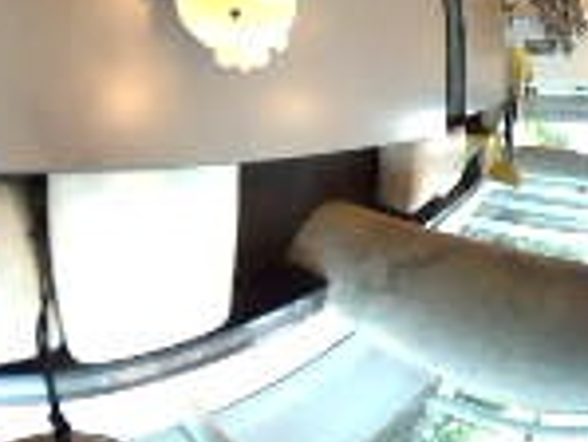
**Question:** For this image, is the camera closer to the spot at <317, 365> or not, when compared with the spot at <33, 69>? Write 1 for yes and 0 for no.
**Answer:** 0

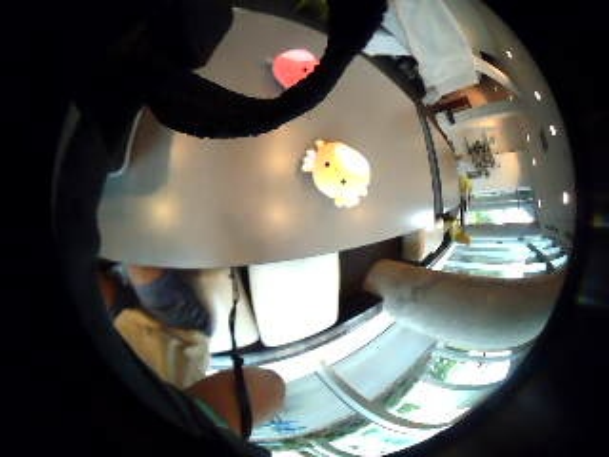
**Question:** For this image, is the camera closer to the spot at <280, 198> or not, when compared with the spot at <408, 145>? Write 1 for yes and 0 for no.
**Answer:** 1

